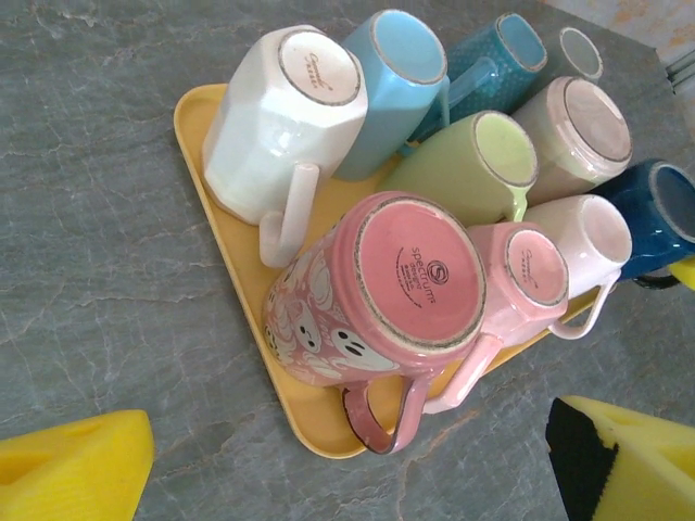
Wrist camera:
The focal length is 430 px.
The pink mug at pixel x=382, y=299 and the handle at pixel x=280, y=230: which one is farther from the gripper's fingertips?
A: the handle B: the pink mug
Answer: A: the handle
If the gripper travels 300 millimeters the way it's pointing, do its fingertips stop short of the point level with the light blue mug at pixel x=402, y=56?
A: Yes B: No
Answer: B: No
Is the light blue mug at pixel x=402, y=56 to the left or right of the handle in the image?
A: left B: right
Answer: B: right
The handle doesn't move. Which direction in the frame, up or down, does the light blue mug at pixel x=402, y=56 have to travel to reach it?
A: up B: down
Answer: B: down
